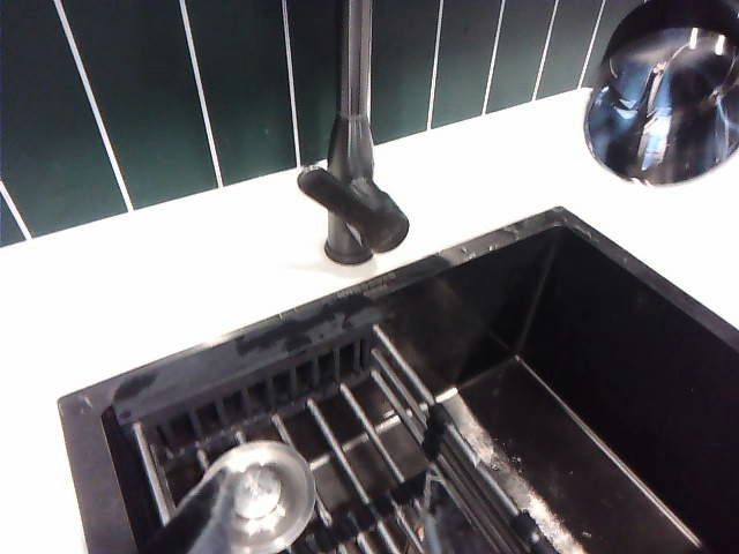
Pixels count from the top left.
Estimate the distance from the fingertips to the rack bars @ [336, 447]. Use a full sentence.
The rack bars @ [336, 447] sit 13.6 in from the gripper's fingertips.
